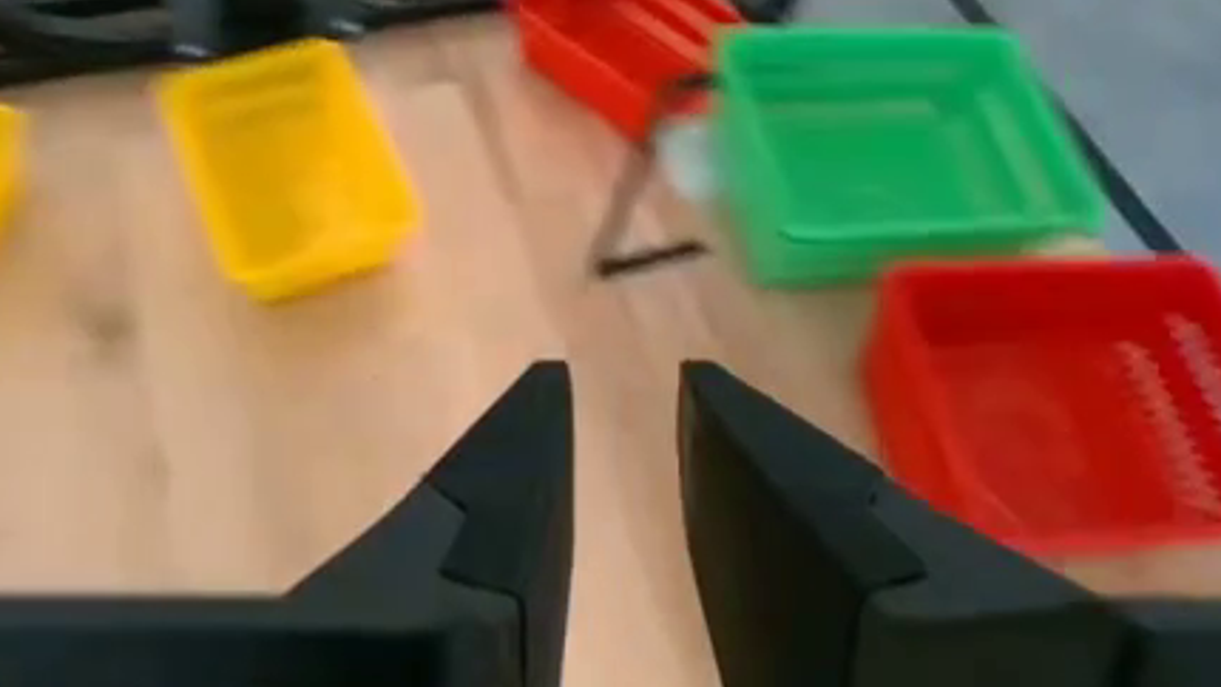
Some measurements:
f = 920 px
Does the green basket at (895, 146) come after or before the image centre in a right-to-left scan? before
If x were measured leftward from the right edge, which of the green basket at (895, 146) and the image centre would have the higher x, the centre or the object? the centre
